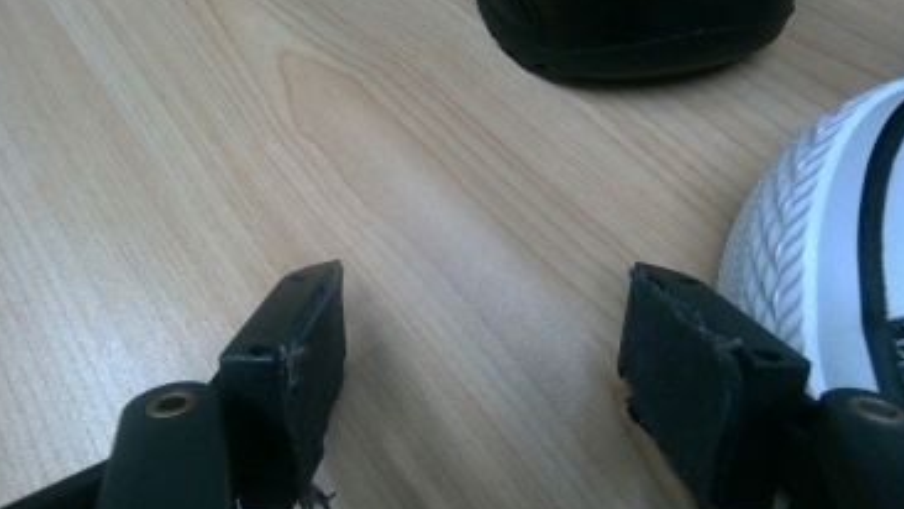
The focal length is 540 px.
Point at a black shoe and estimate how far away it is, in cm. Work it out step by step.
Pixel: (579, 30)
Edges: (490, 32), (779, 32)
Size in pixels = 779 - 490 = 289 px
Actual size ≈ 7.6 cm
Depth = focal length · actual size / size in pixels = 540 · 7.6 / 289 = 14.2 cm
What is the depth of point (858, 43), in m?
0.159
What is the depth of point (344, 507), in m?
0.097
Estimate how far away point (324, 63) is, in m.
0.155
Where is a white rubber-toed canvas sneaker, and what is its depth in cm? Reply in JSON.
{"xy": [838, 270], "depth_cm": 7.8}
